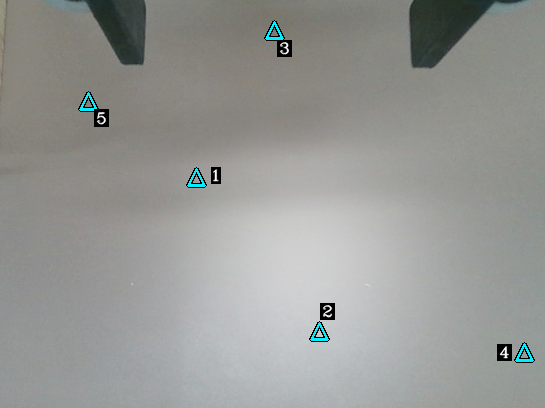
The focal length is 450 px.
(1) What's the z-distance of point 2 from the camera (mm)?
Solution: About 516 mm
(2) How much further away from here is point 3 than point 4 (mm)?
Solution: About 82 mm
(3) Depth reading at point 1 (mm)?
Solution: About 553 mm
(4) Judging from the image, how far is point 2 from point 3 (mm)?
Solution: About 385 mm
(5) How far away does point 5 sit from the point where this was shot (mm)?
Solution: About 570 mm
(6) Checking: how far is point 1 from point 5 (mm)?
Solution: About 174 mm
